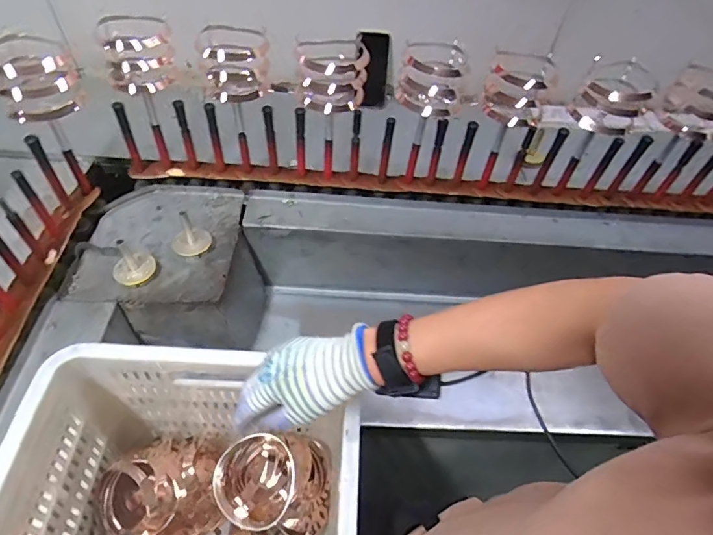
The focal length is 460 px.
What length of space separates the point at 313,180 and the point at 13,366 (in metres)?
0.545

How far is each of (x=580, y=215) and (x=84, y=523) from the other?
0.898 meters

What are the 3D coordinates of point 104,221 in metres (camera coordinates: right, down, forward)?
(-0.439, -0.081, 0.800)

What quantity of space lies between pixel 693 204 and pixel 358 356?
73.9 cm

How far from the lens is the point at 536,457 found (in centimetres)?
81.9

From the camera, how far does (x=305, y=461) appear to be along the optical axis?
2.149ft

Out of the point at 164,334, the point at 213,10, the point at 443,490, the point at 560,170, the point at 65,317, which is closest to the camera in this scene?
the point at 65,317

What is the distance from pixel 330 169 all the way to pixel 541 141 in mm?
436

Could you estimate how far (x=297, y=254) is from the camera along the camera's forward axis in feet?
2.857

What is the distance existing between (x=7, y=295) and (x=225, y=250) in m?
0.309

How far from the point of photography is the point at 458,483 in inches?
37.52

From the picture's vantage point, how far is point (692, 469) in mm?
195

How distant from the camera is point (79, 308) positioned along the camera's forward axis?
691 millimetres

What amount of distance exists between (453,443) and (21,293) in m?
0.741

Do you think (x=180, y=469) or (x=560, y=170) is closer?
(x=180, y=469)

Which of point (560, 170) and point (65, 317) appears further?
point (560, 170)

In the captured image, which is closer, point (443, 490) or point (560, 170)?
point (560, 170)

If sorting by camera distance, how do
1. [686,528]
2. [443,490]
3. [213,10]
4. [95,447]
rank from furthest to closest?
[213,10] → [443,490] → [95,447] → [686,528]

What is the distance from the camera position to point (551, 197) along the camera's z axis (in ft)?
2.790

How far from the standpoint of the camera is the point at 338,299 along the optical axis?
35.95 inches

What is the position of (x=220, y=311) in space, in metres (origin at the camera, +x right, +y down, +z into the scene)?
(-0.216, 0.071, 0.731)

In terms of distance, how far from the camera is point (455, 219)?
2.779 ft

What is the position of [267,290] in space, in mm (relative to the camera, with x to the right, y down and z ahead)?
(-180, 46, 926)
